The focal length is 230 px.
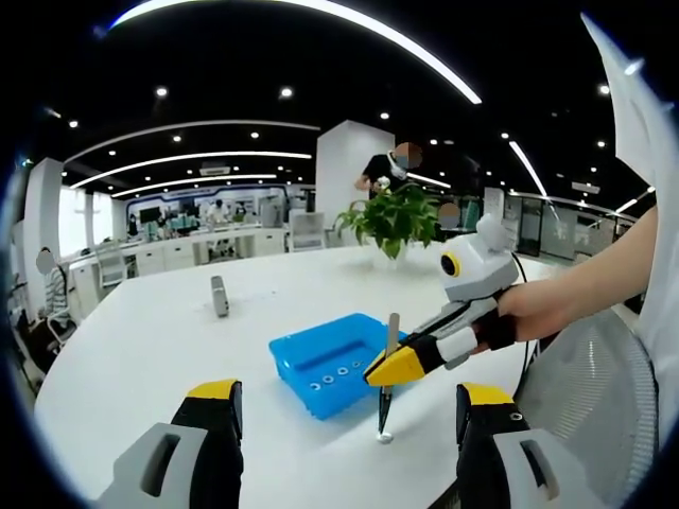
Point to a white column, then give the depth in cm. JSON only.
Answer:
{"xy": [343, 171], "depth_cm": 302.7}

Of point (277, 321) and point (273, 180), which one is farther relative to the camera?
point (273, 180)

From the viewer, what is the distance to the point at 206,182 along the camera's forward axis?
14.194ft

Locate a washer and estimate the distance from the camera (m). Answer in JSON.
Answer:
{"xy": [384, 437], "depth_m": 0.192}

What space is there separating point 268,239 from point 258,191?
288.2cm

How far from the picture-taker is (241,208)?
4.66 metres

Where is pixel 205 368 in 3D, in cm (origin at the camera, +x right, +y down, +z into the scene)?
(-22.9, 14.2, 27.2)

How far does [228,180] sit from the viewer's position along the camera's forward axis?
177.77 inches

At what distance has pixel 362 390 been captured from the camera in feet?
0.81

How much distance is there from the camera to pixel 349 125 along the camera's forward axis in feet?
9.07

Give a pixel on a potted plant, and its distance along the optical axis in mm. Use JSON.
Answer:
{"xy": [395, 216], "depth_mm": 705}

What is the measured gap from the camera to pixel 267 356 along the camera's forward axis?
327mm

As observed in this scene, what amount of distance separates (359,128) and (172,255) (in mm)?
3045

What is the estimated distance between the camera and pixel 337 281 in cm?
71.6

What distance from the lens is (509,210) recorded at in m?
4.44

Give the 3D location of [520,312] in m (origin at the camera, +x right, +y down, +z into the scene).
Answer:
(0.159, 0.034, 0.167)

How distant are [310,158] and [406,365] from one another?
557.7 cm

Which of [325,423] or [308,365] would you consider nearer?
[325,423]

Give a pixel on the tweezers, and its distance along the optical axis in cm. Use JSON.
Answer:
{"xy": [382, 408], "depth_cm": 18.3}

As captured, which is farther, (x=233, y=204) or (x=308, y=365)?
(x=233, y=204)

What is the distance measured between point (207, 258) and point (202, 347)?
438.0 cm
